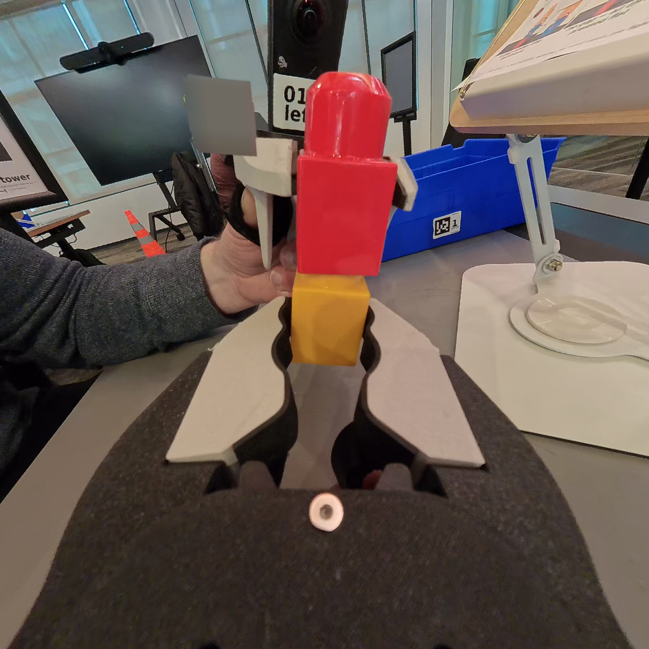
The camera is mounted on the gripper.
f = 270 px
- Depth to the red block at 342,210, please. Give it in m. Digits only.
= 0.091
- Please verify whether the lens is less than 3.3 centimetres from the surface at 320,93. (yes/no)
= No.
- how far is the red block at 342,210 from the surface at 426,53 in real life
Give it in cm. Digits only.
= 560.1
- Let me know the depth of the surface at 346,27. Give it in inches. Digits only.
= 147.1
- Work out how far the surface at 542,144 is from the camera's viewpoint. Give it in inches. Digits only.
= 14.5
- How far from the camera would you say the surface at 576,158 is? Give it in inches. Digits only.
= 119.6
